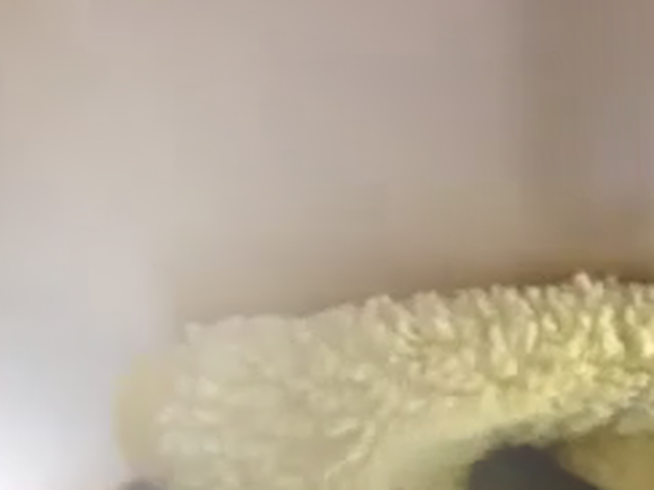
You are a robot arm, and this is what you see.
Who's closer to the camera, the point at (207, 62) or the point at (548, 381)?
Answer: The point at (207, 62).
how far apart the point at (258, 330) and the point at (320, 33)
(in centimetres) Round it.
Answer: 3 centimeters.
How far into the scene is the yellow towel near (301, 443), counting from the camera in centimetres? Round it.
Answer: 9 centimeters.
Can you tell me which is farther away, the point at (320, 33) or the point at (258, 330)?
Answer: The point at (258, 330).
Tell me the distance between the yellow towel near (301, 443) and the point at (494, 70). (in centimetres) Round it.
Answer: 4 centimeters.
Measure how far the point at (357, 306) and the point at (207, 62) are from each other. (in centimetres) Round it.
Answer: 3 centimeters.
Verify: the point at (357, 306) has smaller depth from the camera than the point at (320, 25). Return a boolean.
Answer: False
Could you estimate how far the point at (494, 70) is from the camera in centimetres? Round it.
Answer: 7 centimeters.
